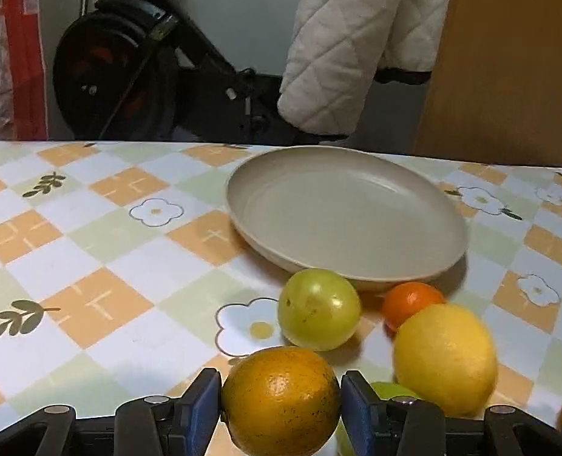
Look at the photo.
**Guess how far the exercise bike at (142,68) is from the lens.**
111.2 cm.

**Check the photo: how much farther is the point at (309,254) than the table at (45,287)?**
5.4 cm.

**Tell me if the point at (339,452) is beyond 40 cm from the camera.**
No.

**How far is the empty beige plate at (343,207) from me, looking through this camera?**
38.6 cm.

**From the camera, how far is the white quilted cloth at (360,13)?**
72.6 cm.

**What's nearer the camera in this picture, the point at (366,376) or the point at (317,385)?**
The point at (317,385).

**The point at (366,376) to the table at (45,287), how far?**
21.5 cm.

